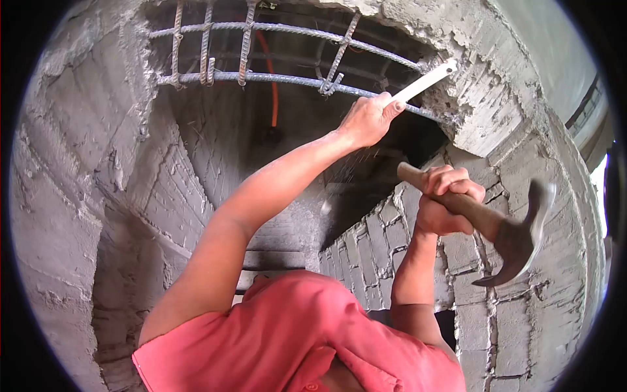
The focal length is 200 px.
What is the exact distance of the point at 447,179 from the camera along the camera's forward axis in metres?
0.219

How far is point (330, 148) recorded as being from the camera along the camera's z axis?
32.2 cm

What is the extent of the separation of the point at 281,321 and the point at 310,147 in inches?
10.33

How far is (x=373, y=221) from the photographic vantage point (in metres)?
1.428

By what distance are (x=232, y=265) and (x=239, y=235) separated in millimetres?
54

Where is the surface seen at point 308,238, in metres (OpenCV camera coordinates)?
(-0.100, 0.664, 2.834)

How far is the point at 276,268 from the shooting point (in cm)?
167.5

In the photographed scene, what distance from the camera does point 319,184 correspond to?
3.254 metres

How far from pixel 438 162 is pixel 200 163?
112.7cm

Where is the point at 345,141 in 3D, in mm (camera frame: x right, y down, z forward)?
(50, -86, 327)

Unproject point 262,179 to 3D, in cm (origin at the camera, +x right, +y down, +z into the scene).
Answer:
(-8.3, -1.9, 30.7)

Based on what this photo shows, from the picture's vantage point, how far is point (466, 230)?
176mm

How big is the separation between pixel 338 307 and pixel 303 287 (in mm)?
71

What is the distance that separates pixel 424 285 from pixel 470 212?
218 mm

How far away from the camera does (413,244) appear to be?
12.37 inches

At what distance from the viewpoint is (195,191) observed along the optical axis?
2.174 ft

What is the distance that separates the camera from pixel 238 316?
174mm
